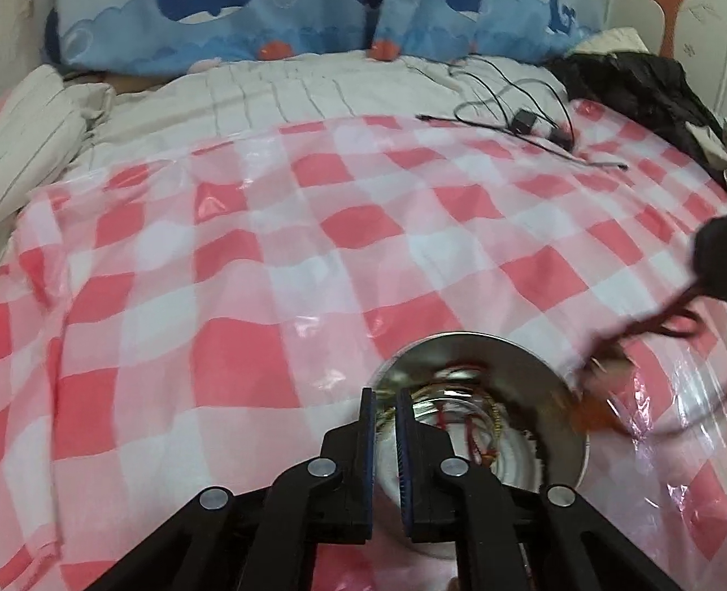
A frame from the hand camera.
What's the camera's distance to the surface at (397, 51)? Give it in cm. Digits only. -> 67.6
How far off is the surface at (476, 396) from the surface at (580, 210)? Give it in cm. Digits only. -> 24.8
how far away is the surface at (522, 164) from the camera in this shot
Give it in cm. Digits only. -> 39.2
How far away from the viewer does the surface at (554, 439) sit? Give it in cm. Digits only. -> 13.5
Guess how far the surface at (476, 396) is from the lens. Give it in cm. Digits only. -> 17.1
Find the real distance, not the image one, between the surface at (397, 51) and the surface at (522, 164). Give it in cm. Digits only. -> 51.4
